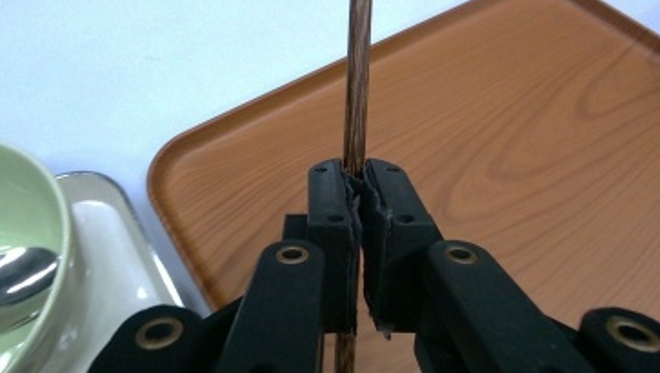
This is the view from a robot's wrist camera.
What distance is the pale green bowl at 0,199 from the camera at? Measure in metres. 0.169 metres
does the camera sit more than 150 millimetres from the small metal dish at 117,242 yep
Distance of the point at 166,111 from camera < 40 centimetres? yep
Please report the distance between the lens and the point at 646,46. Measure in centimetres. 31.5 centimetres
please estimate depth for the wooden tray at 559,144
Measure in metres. 0.256 metres
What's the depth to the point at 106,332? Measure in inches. 7.0 inches
